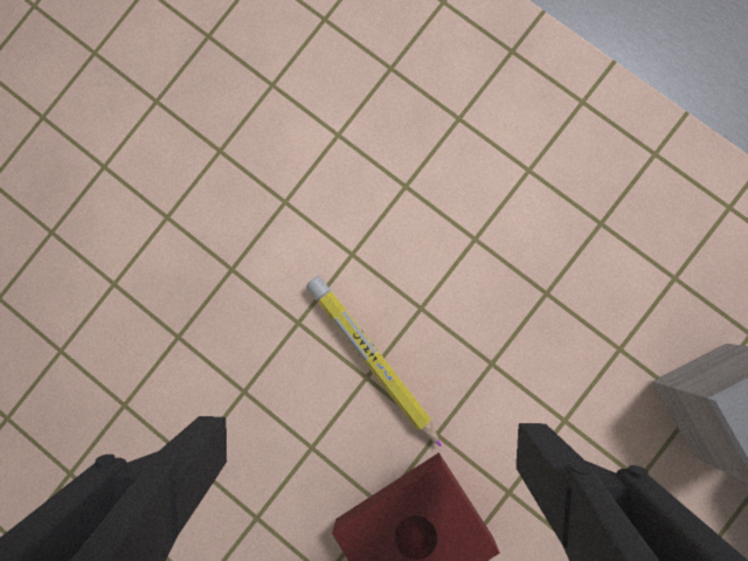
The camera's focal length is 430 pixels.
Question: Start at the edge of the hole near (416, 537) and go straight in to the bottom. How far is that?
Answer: Approx. 9 mm

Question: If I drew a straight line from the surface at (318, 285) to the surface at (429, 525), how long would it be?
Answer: Approx. 127 mm

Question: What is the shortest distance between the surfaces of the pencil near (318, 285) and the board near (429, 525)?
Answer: Approx. 4 mm

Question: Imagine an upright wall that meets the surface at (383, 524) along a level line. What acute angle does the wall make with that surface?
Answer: Approx. 90 deg

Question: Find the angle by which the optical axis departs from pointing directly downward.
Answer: Approx. 4 deg

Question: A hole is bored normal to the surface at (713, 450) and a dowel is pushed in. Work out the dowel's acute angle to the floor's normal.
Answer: Approx. 90 deg

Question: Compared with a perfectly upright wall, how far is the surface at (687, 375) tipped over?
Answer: Approx. 0 deg

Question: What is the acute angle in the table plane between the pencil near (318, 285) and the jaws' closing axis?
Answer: Approx. 51 deg

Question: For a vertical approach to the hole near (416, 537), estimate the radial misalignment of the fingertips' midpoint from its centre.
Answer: Approx. 61 mm

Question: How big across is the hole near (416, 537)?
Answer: Approx. 20 mm

